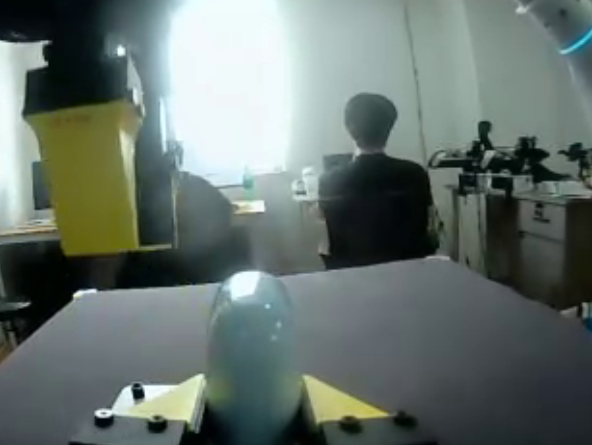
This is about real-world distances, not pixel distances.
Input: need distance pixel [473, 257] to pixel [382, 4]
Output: Between pixel [473, 257] and pixel [382, 4], the distance is 1.95 meters.
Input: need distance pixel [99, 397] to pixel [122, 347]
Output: Between pixel [99, 397] and pixel [122, 347], the distance is 0.12 meters.
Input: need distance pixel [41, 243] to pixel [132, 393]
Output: Between pixel [41, 243] and pixel [132, 393], the distance is 2.55 meters.
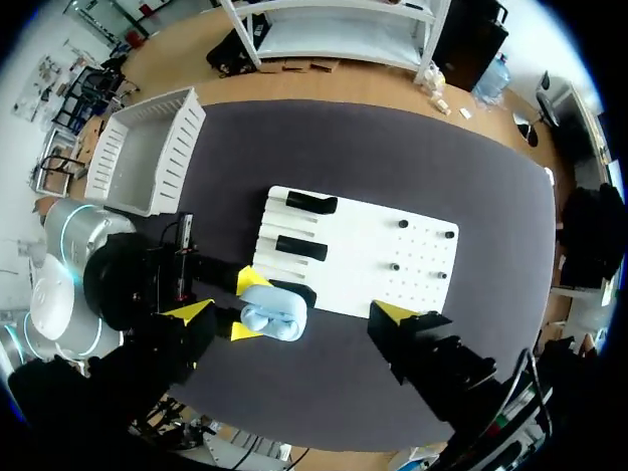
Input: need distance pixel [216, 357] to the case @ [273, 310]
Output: Between pixel [216, 357] and the case @ [273, 310], the distance is 0.27 meters.
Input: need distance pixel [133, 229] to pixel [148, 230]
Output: Between pixel [133, 229] and pixel [148, 230], the distance is 0.18 meters.
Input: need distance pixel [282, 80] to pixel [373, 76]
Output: Between pixel [282, 80] and pixel [373, 76], the distance is 0.61 meters.
